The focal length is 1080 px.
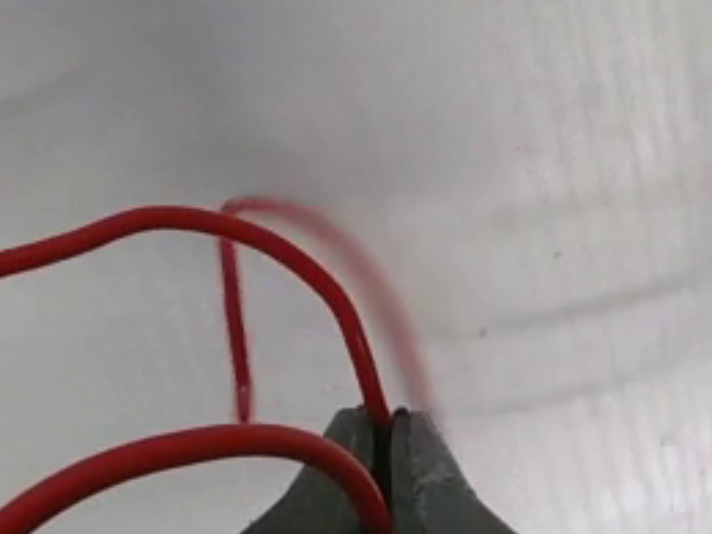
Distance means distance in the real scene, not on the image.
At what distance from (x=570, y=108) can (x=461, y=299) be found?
39 millimetres

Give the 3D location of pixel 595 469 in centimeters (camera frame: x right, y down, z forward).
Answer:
(4.6, 4.0, 20.7)

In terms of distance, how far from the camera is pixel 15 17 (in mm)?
169

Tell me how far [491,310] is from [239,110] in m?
0.06

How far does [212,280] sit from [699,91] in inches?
3.44

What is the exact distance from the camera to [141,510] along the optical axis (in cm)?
21.5

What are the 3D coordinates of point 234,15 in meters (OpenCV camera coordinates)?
(-0.019, -0.038, 0.168)

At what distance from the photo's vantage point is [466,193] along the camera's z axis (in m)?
0.18

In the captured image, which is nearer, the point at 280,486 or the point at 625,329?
the point at 625,329

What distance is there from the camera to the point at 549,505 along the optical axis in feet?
0.69

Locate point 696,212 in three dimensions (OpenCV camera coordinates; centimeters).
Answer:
(5.7, -0.9, 18.1)

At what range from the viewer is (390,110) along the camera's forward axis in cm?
17.4

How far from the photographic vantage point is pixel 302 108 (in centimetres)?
17.5

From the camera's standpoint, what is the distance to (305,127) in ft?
0.58

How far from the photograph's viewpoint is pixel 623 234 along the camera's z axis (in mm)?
183

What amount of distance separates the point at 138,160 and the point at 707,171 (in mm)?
94

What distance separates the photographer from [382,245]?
0.609ft

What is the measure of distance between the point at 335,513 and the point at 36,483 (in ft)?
0.41

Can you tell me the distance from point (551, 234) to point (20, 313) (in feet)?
0.31
